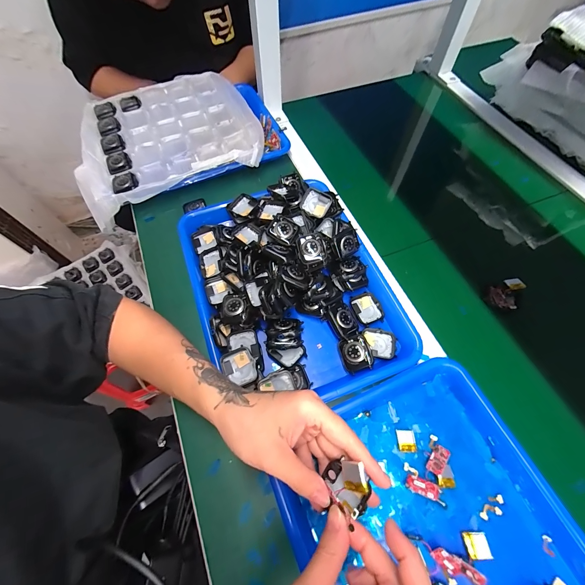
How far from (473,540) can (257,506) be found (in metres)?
0.214

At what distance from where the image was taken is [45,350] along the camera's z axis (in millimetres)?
259

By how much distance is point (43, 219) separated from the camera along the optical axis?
109.5 cm

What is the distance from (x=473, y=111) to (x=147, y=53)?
81.9cm

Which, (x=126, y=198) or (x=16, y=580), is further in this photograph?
(x=126, y=198)

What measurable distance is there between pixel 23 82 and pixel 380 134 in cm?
110.7

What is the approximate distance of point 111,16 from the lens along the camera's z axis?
0.624m

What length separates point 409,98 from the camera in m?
0.705

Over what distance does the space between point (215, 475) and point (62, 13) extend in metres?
1.116

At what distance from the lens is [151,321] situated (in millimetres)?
312

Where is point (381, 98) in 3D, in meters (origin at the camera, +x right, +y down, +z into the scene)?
(0.221, -0.484, 0.688)

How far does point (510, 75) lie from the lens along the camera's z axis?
52.8cm

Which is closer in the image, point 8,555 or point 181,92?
point 8,555

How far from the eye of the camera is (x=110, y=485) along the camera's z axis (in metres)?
0.296

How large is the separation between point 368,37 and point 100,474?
4.932 feet

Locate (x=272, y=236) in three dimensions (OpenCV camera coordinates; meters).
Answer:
(-0.028, -0.078, 0.380)

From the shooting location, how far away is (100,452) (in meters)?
0.294

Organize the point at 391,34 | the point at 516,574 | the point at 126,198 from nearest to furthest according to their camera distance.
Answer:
the point at 516,574 → the point at 126,198 → the point at 391,34

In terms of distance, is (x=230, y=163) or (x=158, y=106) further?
(x=158, y=106)

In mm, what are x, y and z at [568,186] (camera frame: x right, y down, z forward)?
(495, -190, 495)

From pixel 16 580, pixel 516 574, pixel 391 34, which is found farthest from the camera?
pixel 391 34

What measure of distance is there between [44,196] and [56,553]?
4.420 feet

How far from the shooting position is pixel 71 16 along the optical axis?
689 millimetres
